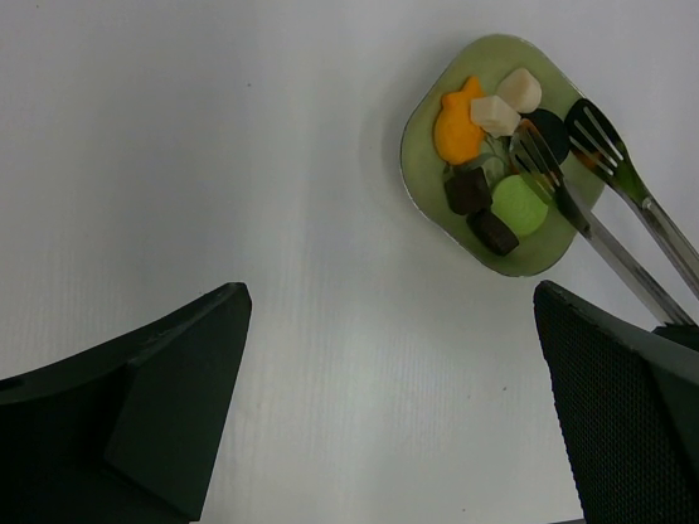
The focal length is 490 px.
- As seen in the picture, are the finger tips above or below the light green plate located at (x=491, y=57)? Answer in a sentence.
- The finger tips appear below the light green plate located at (x=491, y=57) in the picture.
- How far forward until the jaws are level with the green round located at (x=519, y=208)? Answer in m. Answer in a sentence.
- The approach-axis offset between the TCP and the green round located at (x=519, y=208) is 0.155 metres.
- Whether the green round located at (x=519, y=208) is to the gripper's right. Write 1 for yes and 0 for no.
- 1
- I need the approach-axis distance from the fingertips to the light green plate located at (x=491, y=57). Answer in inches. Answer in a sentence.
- For the fingertips to be even with the light green plate located at (x=491, y=57), the arm must advance 8.8 inches.
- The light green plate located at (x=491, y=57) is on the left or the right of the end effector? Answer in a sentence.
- In this image, the light green plate located at (x=491, y=57) sits on the gripper's right.
